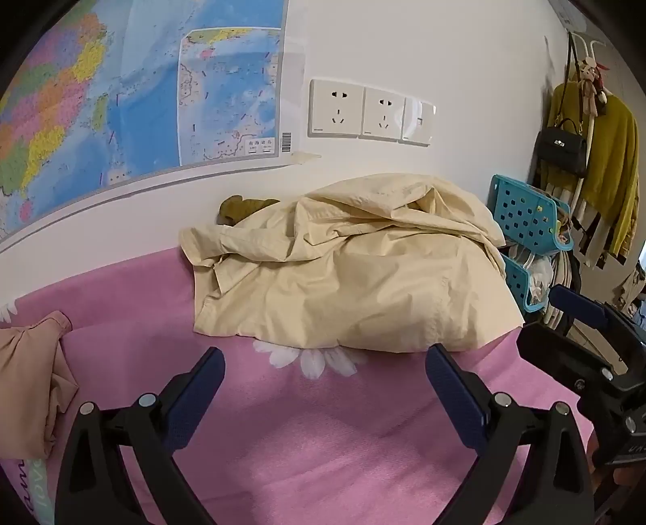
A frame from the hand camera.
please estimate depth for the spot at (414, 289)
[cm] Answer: 18.1 cm
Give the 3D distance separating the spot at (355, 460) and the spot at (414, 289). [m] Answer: 0.132 m
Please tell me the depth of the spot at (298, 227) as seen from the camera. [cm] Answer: 19.5 cm
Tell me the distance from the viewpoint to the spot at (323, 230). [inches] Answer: 8.1 in
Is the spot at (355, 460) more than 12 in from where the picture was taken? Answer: no
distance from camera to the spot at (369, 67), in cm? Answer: 21.4 cm
